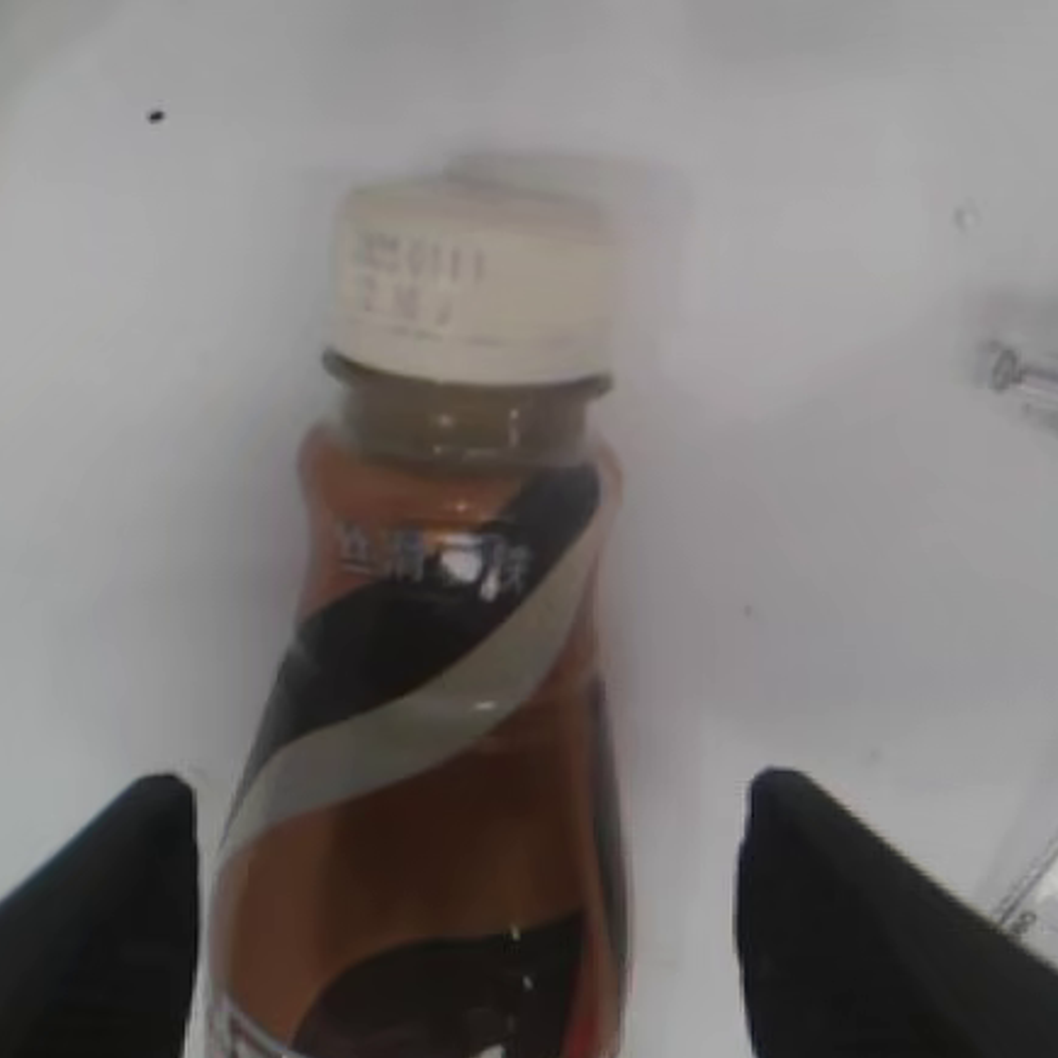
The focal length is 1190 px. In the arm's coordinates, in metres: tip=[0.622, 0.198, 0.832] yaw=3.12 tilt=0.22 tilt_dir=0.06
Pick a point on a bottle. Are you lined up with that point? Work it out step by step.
Bottle: pixel (419, 913)
Where the gripper would land: (493, 787)
Error right in the image ~ -0.007 m
Error up in the image ~ -0.015 m
Image right, in the arm's axes = (cos(yaw), sin(yaw)) = (cos(3.12), sin(3.12)) = (-1.000, 0.022)
Image up, in the arm's axes = (-sin(yaw), cos(yaw)) = (-0.022, -1.000)
Move = error right * image right + error up * image up = -0.007 * (-1.000, 0.022) + (-0.015) * (-0.022, -1.000) = (0.007, 0.015) m
New position = tip + move = (0.622, 0.198) + (0.007, 0.015) = (0.629, 0.213) m
Distance to move = sqrt(0.007**2 + 0.015**2) = 0.017 m
Lined up (within 0.02 m)? 0.017 < 0.02, so yes
